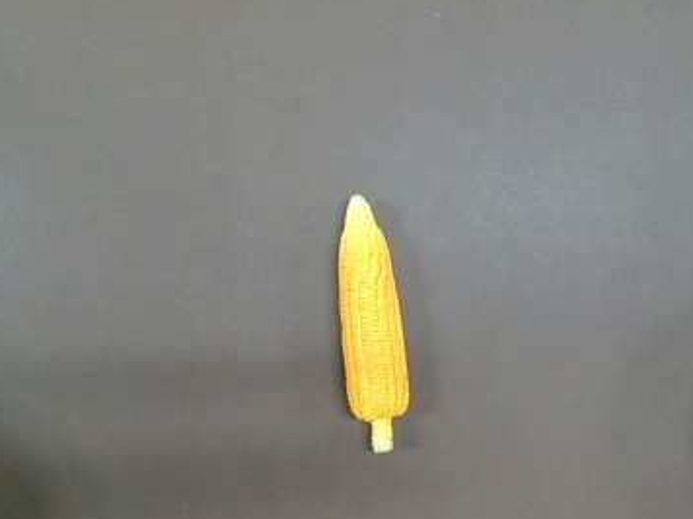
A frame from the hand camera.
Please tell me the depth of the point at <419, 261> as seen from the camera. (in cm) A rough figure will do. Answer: 63 cm.
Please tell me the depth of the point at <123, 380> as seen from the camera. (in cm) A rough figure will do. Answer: 65 cm.
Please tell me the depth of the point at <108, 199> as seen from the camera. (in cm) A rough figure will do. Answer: 65 cm.
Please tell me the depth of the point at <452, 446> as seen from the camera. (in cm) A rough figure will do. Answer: 63 cm.
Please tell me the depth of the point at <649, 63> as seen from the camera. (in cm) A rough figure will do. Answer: 61 cm.
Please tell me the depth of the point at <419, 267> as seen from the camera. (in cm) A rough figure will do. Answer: 63 cm.
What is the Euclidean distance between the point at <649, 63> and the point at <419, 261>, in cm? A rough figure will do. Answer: 25 cm.
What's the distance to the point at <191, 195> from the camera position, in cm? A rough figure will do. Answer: 64 cm.
